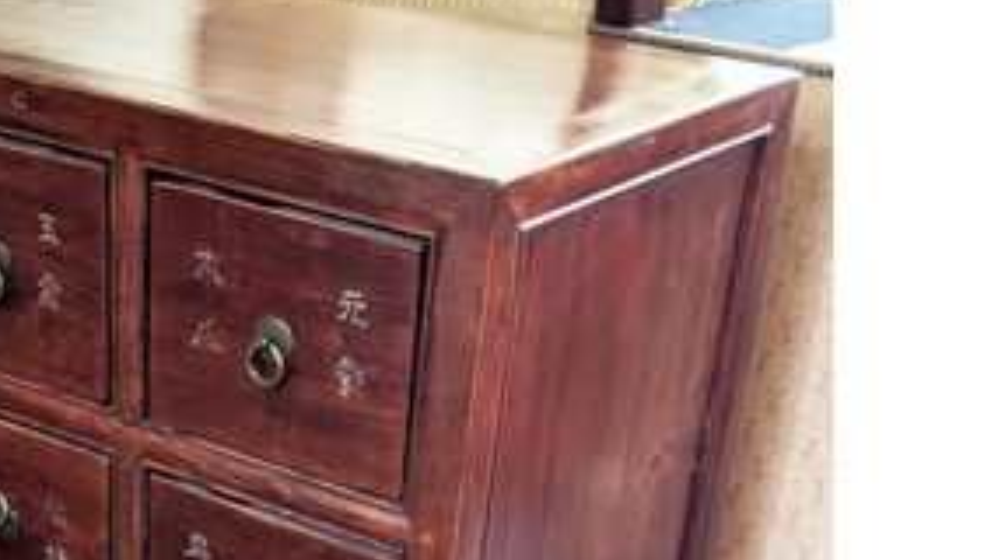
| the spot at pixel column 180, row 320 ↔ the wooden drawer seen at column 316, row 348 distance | 0.10 m |
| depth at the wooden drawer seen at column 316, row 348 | 1.56 m |
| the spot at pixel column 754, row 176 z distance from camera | 1.70 m |
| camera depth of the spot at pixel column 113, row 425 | 1.68 m |
